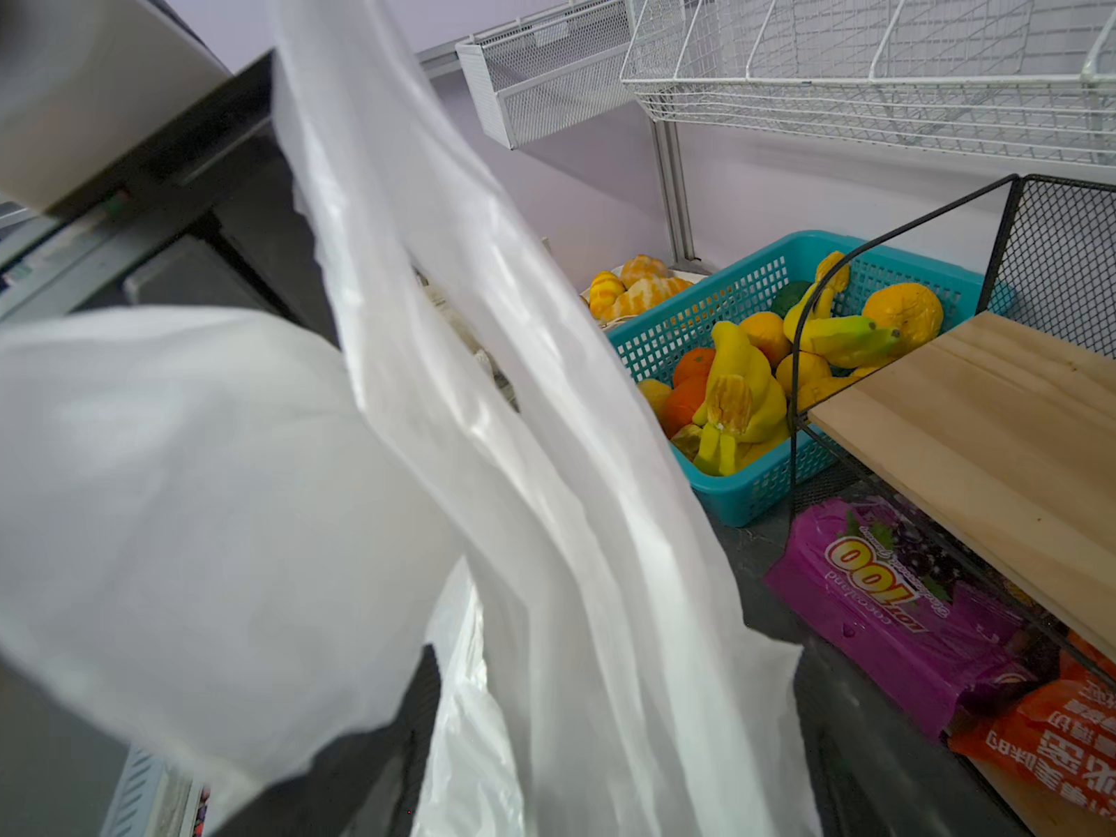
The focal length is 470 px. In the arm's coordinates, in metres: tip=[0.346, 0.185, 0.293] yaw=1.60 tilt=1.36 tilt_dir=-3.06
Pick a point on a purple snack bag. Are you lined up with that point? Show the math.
Purple snack bag: at (841, 577)
Where the gripper would land if it went straight down: (690, 822)
Error right in the image ~ 0.105 m
Error up in the image ~ 0.129 m
Image right, in the arm's axes = (cos(yaw), sin(yaw)) = (cos(1.60), sin(1.60)) = (-0.029, 1.000)
Image up, in the arm's axes = (-sin(yaw), cos(yaw)) = (-1.000, -0.029)
Move = error right * image right + error up * image up = 0.105 * (-0.029, 1.000) + 0.129 * (-1.000, -0.029) = (-0.132, 0.101) m
New position = tip + move = (0.346, 0.185) + (-0.132, 0.101) = (0.214, 0.286) m
Length of the move = sqrt((-0.132)**2 + 0.101**2) = 0.166 m
Lined up (within 0.02 m)? 0.166 >= 0.02, so no
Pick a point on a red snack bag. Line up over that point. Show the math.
Red snack bag: at (1074, 739)
Where the gripper would land if it went straight down: (690, 822)
Error right in the image ~ 0.181 m
Error up in the image ~ 0.038 m
Image right, in the arm's axes = (cos(yaw), sin(yaw)) = (cos(1.60), sin(1.60)) = (-0.029, 1.000)
Image up, in the arm's axes = (-sin(yaw), cos(yaw)) = (-1.000, -0.029)
Move = error right * image right + error up * image up = 0.181 * (-0.029, 1.000) + 0.038 * (-1.000, -0.029) = (-0.043, 0.180) m
New position = tip + move = (0.346, 0.185) + (-0.043, 0.180) = (0.303, 0.365) m
Length of the move = sqrt((-0.043)**2 + 0.180**2) = 0.185 m
Lined up to begin with (within 0.02 m)? 0.185 >= 0.02, so no
